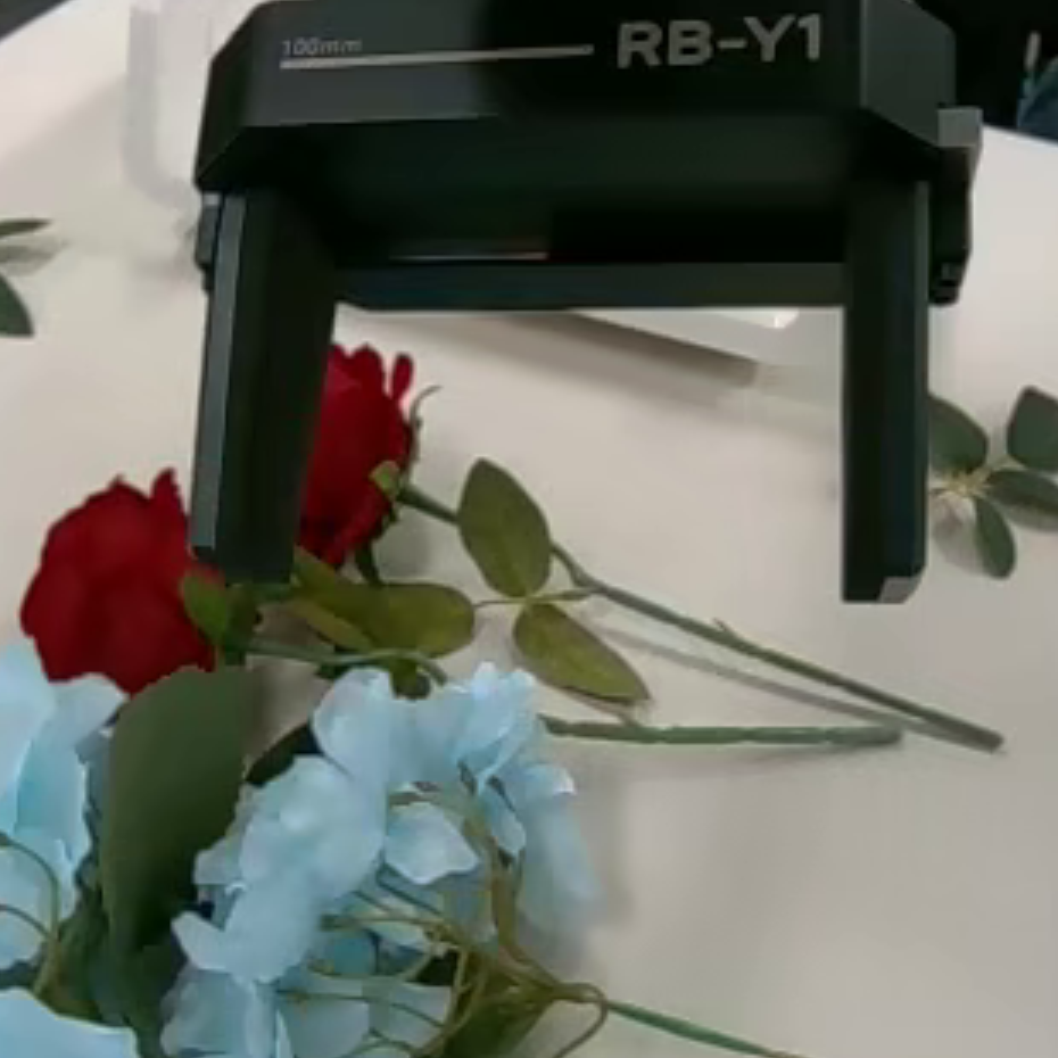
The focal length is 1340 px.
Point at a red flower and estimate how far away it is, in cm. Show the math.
Pixel: (110, 581)
Endpoints: (25, 606), (182, 576)
Span in the image = √((182 - 25)² + (606 - 576)²) = 160 px
True span ≈ 5.2 cm
Depth = focal length · true span / span in the image = 1340 · 5.2 / 160 = 43.5 cm
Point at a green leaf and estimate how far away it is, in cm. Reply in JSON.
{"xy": [510, 537], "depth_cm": 54.8}
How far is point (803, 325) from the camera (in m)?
0.68
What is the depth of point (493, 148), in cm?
19.6
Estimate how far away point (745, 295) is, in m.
0.23
